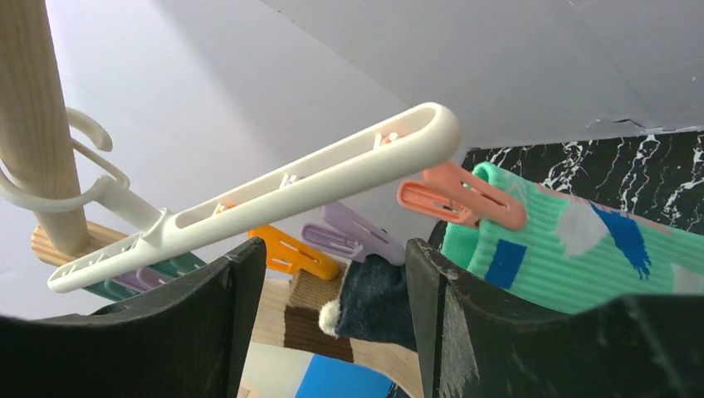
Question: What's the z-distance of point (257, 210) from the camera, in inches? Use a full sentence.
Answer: Along the camera's viewing axis, point (257, 210) is 6.7in out.

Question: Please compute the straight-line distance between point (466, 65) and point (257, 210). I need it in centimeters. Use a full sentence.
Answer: distance from point (466, 65) to point (257, 210) is roughly 51.5cm

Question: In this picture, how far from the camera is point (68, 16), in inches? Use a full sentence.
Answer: Along the camera's viewing axis, point (68, 16) is 21.7in out.

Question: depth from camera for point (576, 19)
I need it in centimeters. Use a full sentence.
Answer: The depth of point (576, 19) is 40.5cm.

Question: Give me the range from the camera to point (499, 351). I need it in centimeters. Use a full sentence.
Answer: The estimated depth of point (499, 351) from the camera is 5.7cm.

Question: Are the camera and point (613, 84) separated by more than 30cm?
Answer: yes

